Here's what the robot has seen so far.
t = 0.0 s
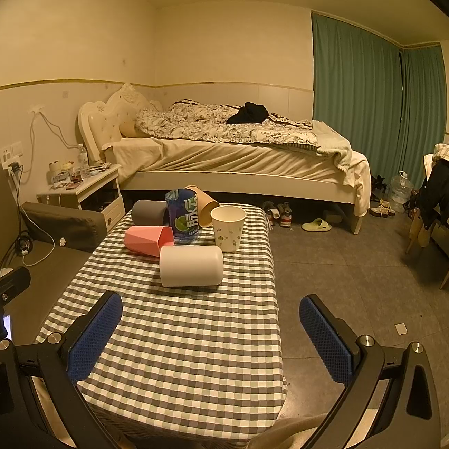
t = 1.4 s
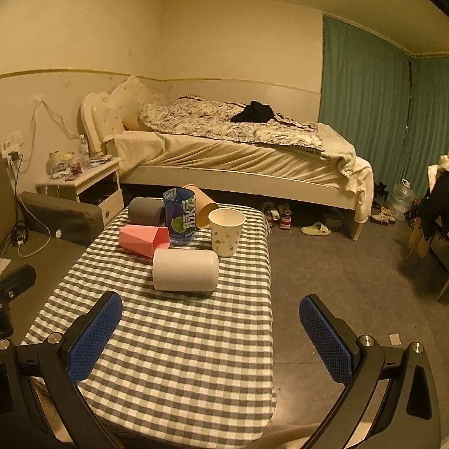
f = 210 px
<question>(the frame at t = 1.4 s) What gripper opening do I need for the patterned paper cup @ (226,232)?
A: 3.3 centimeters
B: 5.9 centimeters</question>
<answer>B: 5.9 centimeters</answer>
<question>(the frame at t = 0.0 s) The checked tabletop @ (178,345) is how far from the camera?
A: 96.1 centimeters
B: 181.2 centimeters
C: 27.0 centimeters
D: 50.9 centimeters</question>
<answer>C: 27.0 centimeters</answer>
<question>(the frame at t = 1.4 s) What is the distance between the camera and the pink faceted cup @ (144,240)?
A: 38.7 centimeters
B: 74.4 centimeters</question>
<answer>A: 38.7 centimeters</answer>
